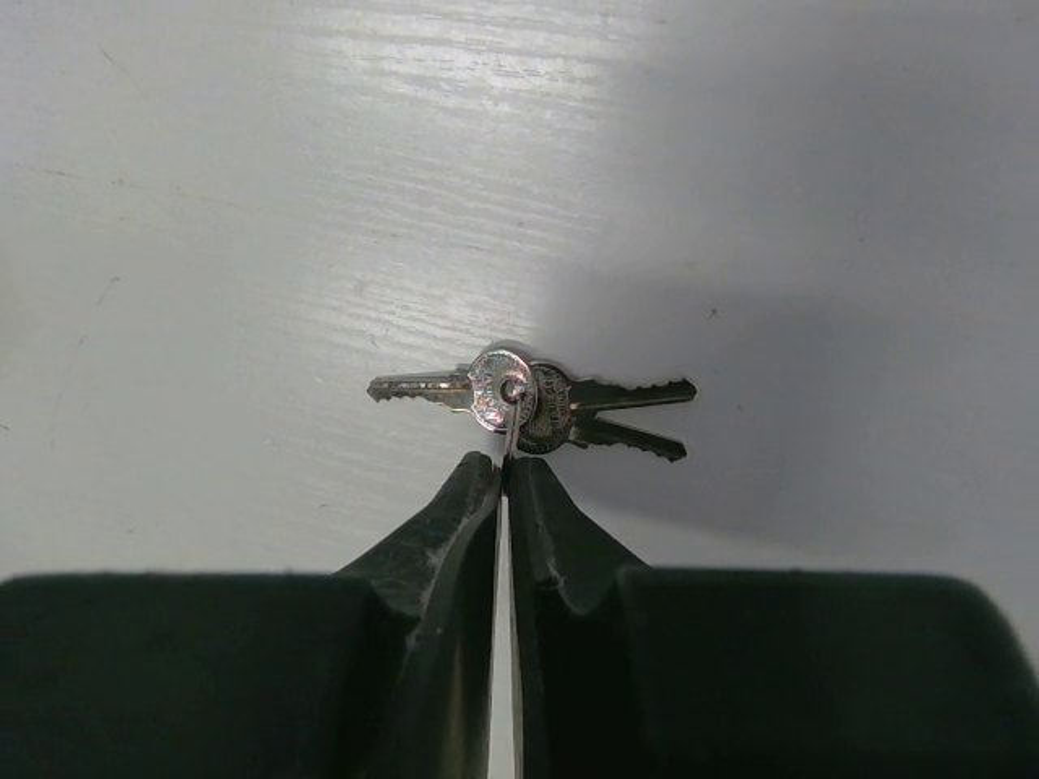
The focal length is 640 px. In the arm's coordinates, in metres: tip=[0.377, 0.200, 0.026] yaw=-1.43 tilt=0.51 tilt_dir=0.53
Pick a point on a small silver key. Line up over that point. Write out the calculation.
Small silver key: at (471, 388)
Where the gripper would land: (514, 444)
Offset right in the image ≈ -0.011 m
Offset up in the image ≈ 0.015 m
Image right, in the arm's axes = (cos(yaw), sin(yaw)) = (cos(-1.43), sin(-1.43)) = (0.140, -0.990)
Image up, in the arm's axes = (-sin(yaw), cos(yaw)) = (0.990, 0.140)
Move = offset right × image right + offset up × image up = -0.011 × (0.140, -0.990) + 0.015 × (0.990, 0.140) = (0.013, 0.013) m
Target = tip + move = (0.377, 0.200) + (0.013, 0.013) = (0.390, 0.213) m
Distance to move = √(0.013² + 0.013²) = 0.018 m
Lined up already (within 0.02 m)? 0.018 < 0.02, so yes
